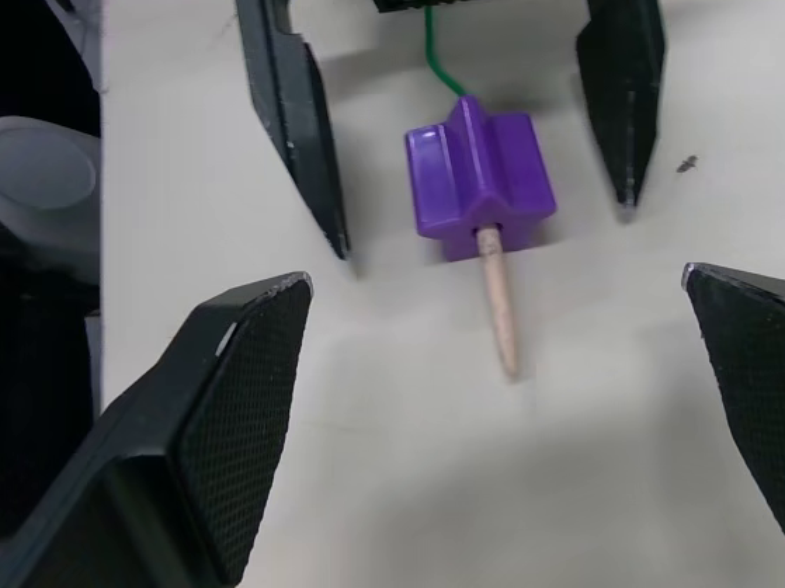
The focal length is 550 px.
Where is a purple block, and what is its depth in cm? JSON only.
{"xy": [476, 166], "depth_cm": 12.7}
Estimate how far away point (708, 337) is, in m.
0.10
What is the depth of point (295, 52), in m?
0.12
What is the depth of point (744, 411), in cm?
8.5
